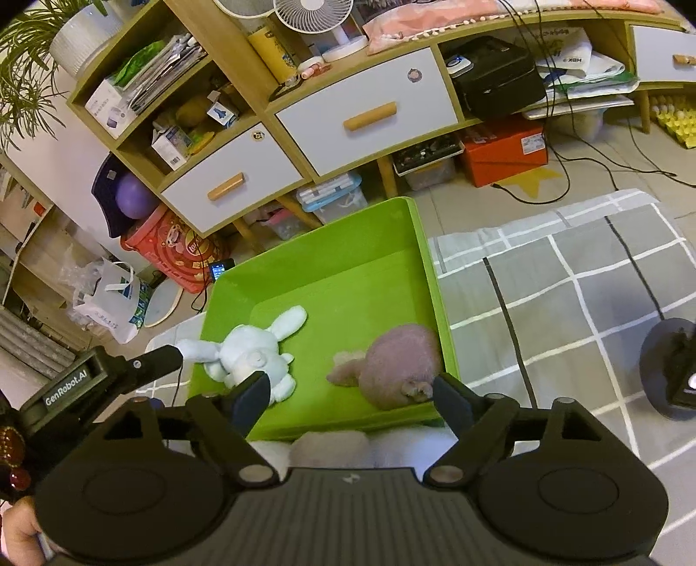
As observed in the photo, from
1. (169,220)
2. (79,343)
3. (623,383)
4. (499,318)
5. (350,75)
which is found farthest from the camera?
(79,343)

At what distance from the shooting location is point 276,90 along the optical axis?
0.683 meters

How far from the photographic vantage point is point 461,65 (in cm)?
52.6

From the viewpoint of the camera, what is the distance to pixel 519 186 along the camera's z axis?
72.1 centimetres

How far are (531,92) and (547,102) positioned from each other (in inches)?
2.36

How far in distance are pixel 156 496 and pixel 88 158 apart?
4.629 ft

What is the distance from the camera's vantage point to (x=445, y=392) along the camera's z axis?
113 mm

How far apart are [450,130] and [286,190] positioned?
43.7 cm

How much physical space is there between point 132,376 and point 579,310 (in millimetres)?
334

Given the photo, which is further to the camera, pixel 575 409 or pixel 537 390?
pixel 537 390

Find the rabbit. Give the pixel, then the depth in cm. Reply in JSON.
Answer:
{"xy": [252, 348], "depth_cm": 30.8}

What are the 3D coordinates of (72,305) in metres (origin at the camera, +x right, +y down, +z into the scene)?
(-1.369, 0.019, 1.159)

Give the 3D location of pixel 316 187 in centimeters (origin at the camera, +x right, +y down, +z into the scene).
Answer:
(-9.1, -29.9, 81.2)

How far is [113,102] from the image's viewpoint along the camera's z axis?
0.521 metres

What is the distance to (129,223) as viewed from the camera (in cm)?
91.0

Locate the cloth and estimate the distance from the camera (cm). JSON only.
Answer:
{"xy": [565, 304], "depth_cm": 23.2}

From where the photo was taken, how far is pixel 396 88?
57.7 cm

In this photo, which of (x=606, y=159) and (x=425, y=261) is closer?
(x=425, y=261)

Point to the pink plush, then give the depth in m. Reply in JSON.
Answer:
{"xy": [396, 361], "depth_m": 0.207}

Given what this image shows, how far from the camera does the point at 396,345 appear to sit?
0.211 m
